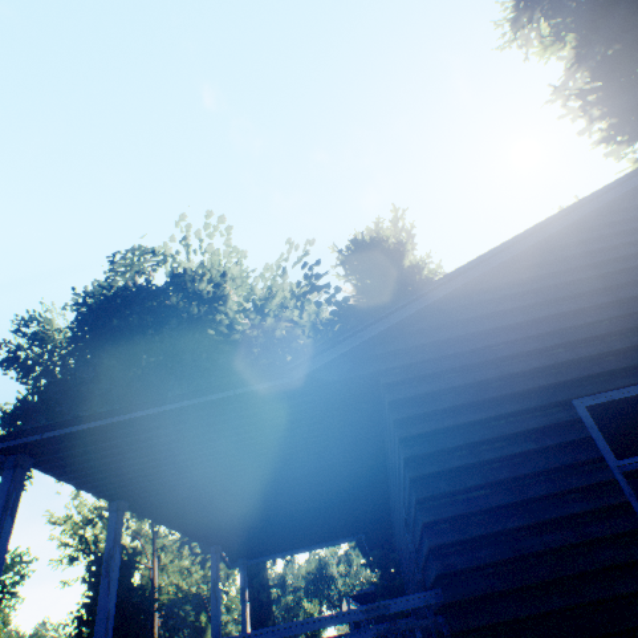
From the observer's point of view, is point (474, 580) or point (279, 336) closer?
point (474, 580)

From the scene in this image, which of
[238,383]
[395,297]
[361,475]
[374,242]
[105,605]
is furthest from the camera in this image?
[374,242]

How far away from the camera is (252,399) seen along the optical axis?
5584 millimetres

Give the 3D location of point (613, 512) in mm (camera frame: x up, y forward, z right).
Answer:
(-1947, 4235, 2958)

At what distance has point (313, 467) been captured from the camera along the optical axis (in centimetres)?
807

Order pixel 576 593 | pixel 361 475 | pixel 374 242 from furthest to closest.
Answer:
pixel 374 242 > pixel 361 475 > pixel 576 593

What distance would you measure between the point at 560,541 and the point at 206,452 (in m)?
4.84

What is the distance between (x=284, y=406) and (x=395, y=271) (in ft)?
59.0

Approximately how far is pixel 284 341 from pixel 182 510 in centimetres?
1618

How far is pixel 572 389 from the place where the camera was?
5024 millimetres

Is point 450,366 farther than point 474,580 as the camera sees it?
Yes

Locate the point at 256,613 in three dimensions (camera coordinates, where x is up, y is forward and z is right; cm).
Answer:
(-1788, 2615, -377)

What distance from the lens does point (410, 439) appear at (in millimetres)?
4984

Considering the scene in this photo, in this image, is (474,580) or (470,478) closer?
(474,580)

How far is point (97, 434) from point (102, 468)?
3.99 ft

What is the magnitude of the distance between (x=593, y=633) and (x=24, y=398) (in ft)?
109

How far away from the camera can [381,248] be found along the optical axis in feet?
76.1

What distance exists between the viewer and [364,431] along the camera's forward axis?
7.09 meters

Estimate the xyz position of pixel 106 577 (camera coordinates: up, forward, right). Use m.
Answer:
(-4.17, 6.99, -3.42)

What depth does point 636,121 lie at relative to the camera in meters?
12.4

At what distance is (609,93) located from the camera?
44.2 feet

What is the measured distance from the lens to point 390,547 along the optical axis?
16.6 m

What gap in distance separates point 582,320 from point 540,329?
22.4 inches
